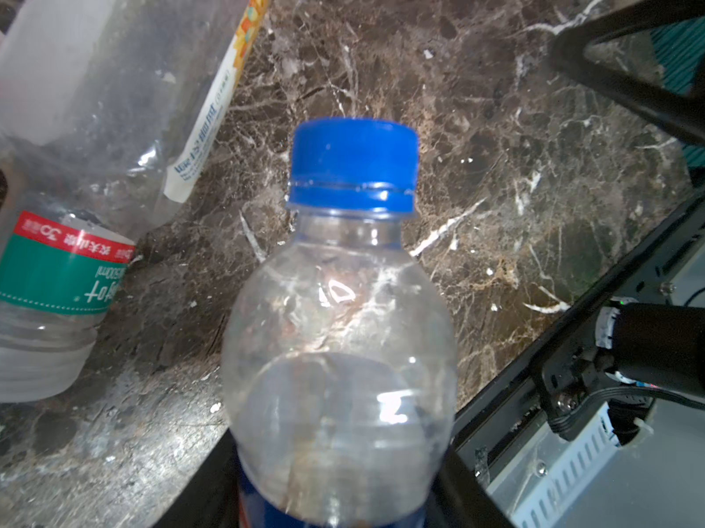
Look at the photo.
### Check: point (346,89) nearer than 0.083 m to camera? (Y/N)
N

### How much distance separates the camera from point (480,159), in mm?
237

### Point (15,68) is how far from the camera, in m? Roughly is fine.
0.07

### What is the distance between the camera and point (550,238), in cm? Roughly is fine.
27

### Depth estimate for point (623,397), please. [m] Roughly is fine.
0.31

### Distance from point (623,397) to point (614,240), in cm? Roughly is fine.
14

